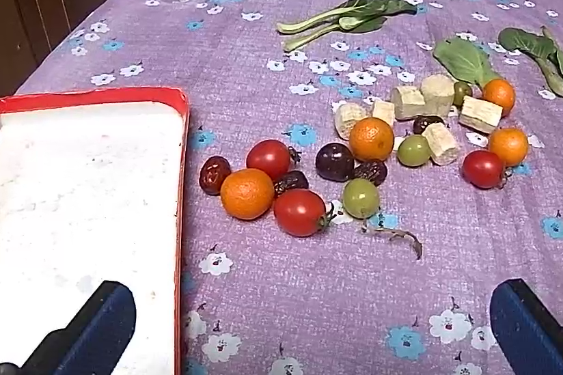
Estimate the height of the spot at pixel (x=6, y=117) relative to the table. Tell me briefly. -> The spot at pixel (x=6, y=117) is 22 mm above the table.
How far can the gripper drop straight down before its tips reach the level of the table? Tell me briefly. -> The tool tip's height over the table is 116 mm.
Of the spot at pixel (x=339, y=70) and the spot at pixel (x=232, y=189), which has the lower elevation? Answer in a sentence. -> Of the spot at pixel (x=339, y=70) and the spot at pixel (x=232, y=189), the spot at pixel (x=339, y=70) is lower.
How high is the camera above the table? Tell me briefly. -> The lens's height over the table is 232 mm.
